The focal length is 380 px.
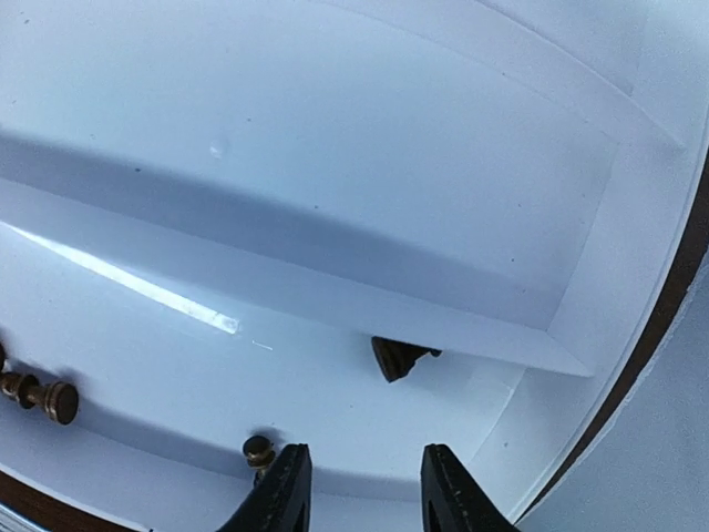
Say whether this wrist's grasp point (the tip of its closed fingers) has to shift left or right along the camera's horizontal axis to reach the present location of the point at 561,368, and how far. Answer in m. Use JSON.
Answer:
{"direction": "right", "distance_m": 0.063}

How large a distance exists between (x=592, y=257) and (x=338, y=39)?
10.9 cm

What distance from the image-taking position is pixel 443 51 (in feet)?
0.319

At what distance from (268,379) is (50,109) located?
0.119m

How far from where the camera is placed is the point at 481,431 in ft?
0.472

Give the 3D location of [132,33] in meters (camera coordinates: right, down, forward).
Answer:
(-0.068, -0.069, 0.083)

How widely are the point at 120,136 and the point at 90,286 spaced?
0.169 feet

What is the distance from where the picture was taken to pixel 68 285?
104 mm

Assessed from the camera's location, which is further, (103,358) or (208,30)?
(103,358)

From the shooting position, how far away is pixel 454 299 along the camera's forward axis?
122 millimetres

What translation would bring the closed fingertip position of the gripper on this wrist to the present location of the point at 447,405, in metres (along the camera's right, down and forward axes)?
(0.032, 0.000, 0.044)

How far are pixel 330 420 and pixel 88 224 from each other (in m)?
0.109

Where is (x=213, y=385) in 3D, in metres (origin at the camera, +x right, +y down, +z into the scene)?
(-0.052, 0.043, 0.122)

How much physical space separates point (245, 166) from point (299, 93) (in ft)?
0.084

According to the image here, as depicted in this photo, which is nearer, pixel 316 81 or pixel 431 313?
pixel 316 81

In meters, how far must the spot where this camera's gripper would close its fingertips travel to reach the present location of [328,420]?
0.042

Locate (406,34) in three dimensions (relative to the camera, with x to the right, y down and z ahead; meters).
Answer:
(0.013, -0.066, 0.095)

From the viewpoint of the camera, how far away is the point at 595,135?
10.9cm

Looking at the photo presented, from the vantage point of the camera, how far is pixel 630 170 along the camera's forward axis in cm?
10.1

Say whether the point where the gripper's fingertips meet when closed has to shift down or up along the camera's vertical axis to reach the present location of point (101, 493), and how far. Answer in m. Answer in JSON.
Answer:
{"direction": "down", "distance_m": 0.032}

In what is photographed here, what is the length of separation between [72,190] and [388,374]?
11.9 centimetres

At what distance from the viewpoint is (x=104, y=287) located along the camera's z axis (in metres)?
0.106

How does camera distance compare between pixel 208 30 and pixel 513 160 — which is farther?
pixel 513 160

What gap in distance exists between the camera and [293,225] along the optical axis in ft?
0.355

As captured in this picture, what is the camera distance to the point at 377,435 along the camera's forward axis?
0.137 meters
